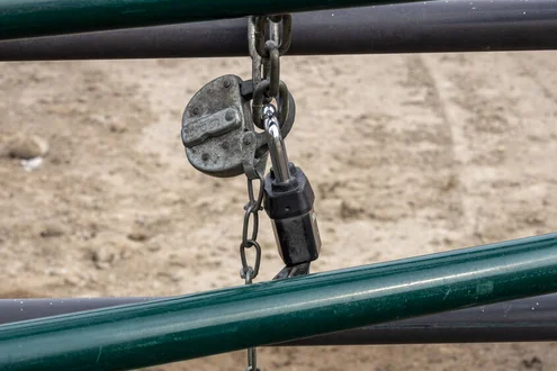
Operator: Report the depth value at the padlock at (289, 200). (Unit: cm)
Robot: 126.7
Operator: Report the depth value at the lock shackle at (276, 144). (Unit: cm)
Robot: 123.8
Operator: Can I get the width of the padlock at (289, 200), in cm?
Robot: 4.1
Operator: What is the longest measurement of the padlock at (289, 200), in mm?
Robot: 130
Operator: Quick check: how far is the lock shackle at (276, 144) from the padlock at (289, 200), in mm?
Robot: 54
